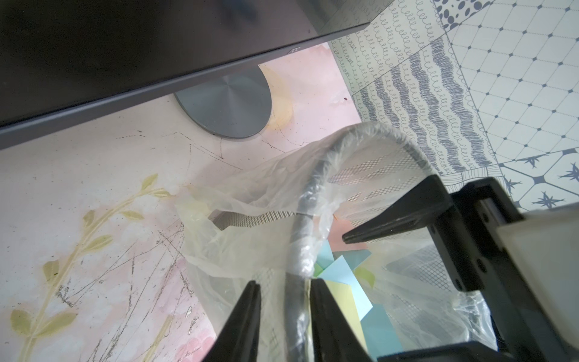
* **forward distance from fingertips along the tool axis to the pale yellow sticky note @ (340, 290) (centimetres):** 6.6
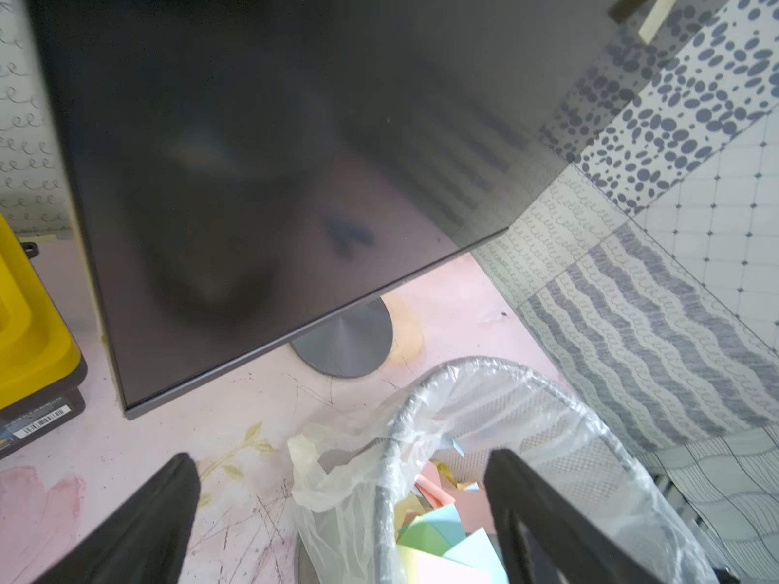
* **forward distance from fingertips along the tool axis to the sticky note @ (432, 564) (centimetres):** 5.9
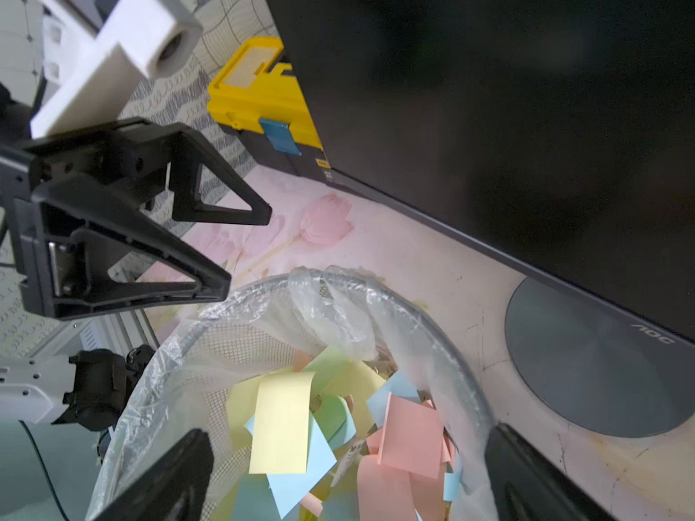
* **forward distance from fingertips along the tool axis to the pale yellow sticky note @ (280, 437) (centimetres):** 9.4
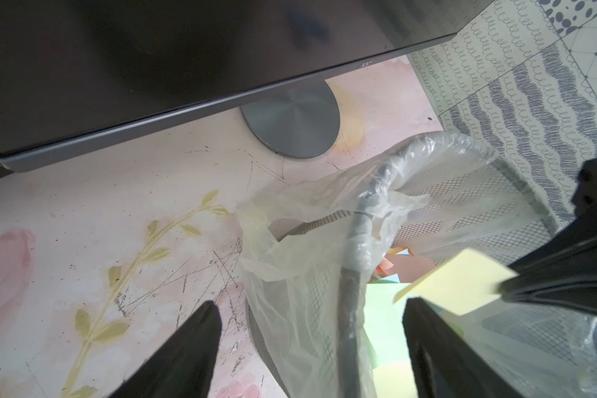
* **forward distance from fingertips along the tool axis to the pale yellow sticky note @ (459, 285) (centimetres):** 5.9
